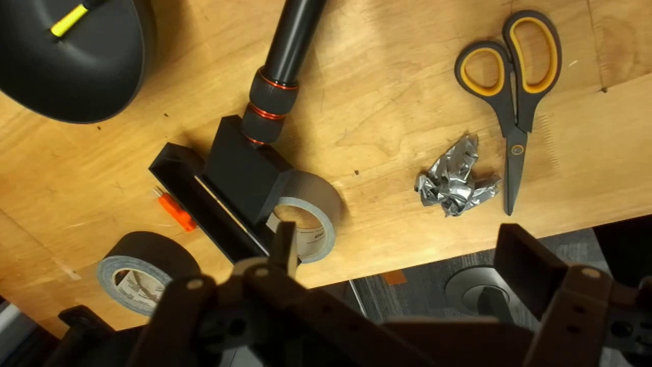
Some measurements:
distance from camera to the desk located at [387, 92] (millimeters) ... 343
distance from camera to the masking tape located at [324, 195] (millimeters) ... 396
distance from camera to the black pole located at [295, 41] (millimeters) ... 277
distance from camera to the surface at [43, 253] (millimeters) ... 597
